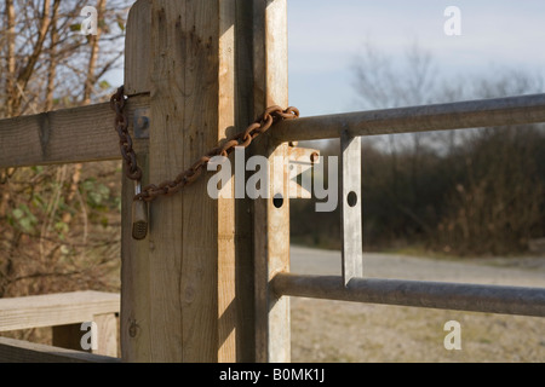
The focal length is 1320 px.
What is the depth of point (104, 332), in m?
3.446
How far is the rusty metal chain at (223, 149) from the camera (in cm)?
197.3
